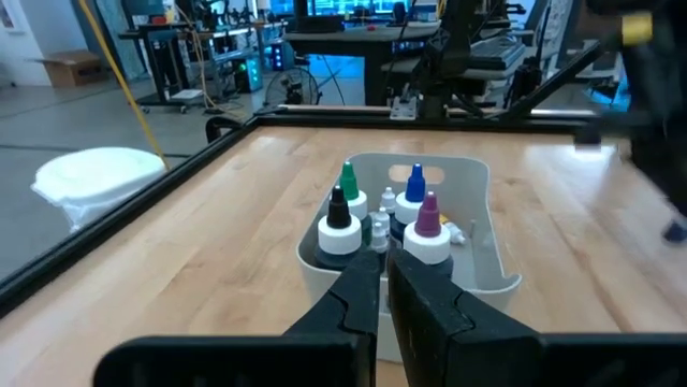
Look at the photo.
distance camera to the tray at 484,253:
11.6 inches.
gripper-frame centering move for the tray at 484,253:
Right: 4.2 inches; down: 3.5 inches.
